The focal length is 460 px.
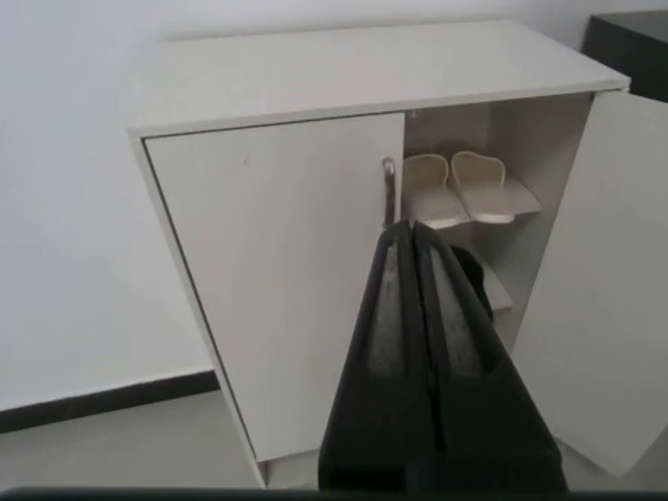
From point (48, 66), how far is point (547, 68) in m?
0.609

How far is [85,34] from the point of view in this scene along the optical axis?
59.8 centimetres

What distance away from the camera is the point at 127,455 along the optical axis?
3.149ft

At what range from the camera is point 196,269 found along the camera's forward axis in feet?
1.618

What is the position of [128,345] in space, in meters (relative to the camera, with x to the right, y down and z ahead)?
(-0.401, 0.189, 0.935)

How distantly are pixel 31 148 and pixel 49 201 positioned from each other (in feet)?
0.279

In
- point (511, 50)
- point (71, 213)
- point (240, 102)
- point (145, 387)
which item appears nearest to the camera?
point (240, 102)

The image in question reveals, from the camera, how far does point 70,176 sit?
704 millimetres

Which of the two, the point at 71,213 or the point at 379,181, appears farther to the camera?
the point at 71,213

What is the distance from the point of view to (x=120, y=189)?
28.74 inches

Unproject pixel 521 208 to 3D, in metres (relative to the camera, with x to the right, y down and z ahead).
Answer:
(0.270, -0.061, 0.636)

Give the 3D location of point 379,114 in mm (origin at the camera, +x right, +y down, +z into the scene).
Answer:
(44, -127, 429)

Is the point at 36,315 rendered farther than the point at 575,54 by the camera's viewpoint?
Yes

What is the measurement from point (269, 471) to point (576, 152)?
763mm

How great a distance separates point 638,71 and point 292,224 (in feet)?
1.731

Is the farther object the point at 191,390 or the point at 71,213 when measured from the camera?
the point at 191,390

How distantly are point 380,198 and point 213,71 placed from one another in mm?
223

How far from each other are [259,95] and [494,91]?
225 mm

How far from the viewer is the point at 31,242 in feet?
2.488

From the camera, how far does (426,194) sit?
25.22 inches

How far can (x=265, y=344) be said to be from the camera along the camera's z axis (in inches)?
23.28

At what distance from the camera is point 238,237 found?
48.0 cm

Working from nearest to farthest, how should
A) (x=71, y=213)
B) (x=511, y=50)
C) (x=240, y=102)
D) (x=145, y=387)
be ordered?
(x=240, y=102) < (x=511, y=50) < (x=71, y=213) < (x=145, y=387)
